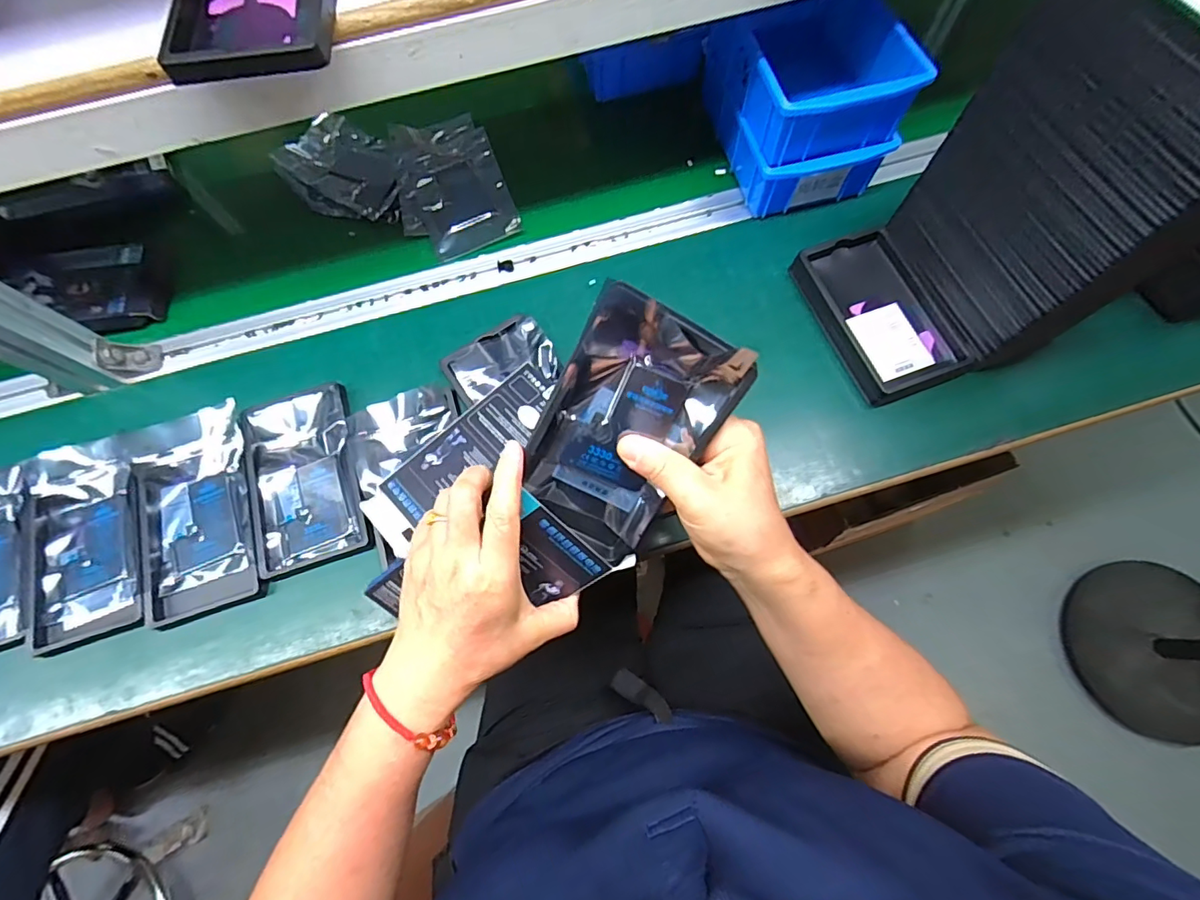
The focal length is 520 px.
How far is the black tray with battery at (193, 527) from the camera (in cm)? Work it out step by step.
Edges: (181, 418), (205, 614)
Actual size ≈ 16.9 cm
Size in the image = √((205 − 181)² + (614 − 418)²) = 197 px
Distance = focal length × actual size / size in the image = 520 × 16.9 / 197 = 44.6 cm
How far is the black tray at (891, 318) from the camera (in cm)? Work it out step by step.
Edges: (833, 241), (924, 390)
Actual size ≈ 16.1 cm
Size in the image = √((924 − 833)² + (390 − 241)²) = 175 px
Distance = focal length × actual size / size in the image = 520 × 16.1 / 175 = 47.8 cm
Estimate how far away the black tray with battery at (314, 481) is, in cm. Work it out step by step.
Edges: (287, 397), (316, 563)
Actual size ≈ 14.9 cm
Size in the image = √((316 − 287)² + (563 − 397)²) = 169 px
Distance = focal length × actual size / size in the image = 520 × 14.9 / 169 = 45.8 cm
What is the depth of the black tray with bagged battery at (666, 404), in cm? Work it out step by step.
Edges: (688, 318), (573, 533)
Actual size ≈ 14.6 cm
Size in the image = √((688 − 573)² + (533 − 318)²) = 244 px
Distance = focal length × actual size / size in the image = 520 × 14.6 / 244 = 31.1 cm
